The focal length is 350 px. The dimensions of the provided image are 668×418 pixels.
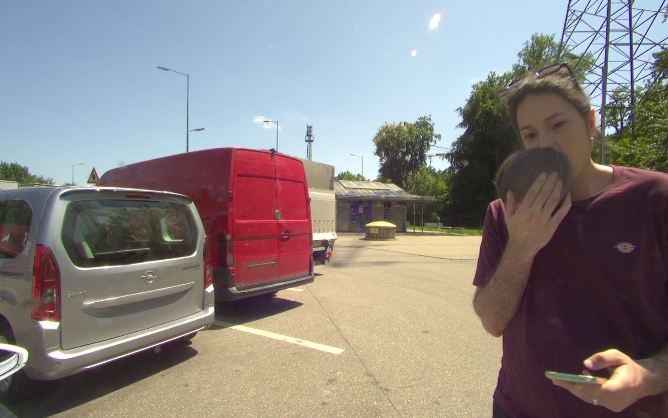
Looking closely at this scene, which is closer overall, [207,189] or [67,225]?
[67,225]

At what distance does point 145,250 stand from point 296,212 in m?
2.91

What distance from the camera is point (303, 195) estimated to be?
615 cm

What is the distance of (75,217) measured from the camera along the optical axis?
2.92 metres

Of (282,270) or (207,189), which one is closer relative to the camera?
(207,189)

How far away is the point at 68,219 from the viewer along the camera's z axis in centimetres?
288

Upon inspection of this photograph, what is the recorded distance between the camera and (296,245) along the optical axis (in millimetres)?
5829

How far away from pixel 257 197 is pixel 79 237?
2503mm

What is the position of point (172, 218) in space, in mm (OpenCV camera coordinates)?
(-1724, 99, 3699)

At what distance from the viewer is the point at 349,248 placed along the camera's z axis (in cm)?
1735

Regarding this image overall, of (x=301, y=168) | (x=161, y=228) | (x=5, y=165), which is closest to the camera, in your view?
(x=161, y=228)

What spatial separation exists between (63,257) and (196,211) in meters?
1.48

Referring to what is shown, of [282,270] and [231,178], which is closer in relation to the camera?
[231,178]

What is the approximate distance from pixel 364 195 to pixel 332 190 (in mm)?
18858

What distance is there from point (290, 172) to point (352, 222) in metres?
23.8

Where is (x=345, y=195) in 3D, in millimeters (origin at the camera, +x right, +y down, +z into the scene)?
(881, -999, 27577)

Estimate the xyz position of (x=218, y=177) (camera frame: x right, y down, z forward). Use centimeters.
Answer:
(-169, -44, 510)

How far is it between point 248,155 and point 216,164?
473 mm

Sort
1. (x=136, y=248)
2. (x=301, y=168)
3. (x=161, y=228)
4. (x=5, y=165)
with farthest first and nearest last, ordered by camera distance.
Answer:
(x=5, y=165) > (x=301, y=168) > (x=161, y=228) > (x=136, y=248)

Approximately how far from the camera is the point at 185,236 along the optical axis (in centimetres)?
389

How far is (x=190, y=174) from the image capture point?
5500 mm

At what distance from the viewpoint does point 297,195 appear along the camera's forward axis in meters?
5.98

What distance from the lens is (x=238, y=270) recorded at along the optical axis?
16.1 ft
